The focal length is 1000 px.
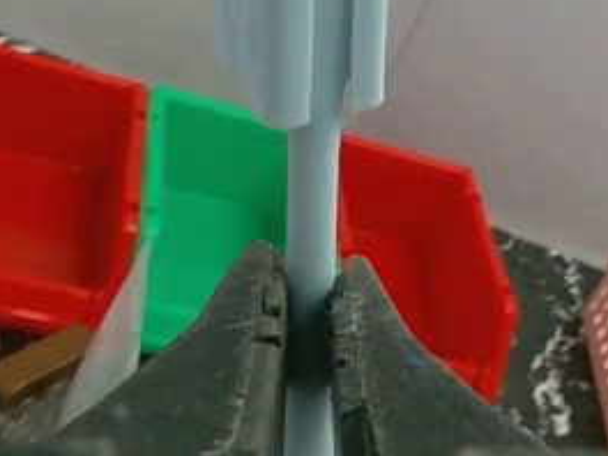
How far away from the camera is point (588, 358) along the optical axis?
2.444ft

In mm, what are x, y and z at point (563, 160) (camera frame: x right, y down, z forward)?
(211, -56, 802)

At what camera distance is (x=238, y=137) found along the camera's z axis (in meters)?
0.676

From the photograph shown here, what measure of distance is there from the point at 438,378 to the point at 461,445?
0.016m

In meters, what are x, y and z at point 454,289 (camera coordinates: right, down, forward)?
(0.104, 0.041, 0.688)

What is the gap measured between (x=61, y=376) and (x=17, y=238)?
17.1 cm

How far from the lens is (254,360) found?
10.1 centimetres

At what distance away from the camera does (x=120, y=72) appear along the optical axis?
31.13 inches

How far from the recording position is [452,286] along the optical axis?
2.276ft

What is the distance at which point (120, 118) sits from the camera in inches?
25.81

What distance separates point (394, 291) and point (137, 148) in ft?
0.721

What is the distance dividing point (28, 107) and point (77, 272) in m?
0.116

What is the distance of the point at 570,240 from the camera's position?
33.44 inches

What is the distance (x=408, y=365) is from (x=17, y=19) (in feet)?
2.410

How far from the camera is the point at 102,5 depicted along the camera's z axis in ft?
2.487

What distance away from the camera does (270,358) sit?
10.3cm

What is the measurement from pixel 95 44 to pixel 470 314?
359 millimetres

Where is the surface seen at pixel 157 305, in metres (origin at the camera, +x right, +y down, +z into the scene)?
(-0.081, 0.042, 0.565)
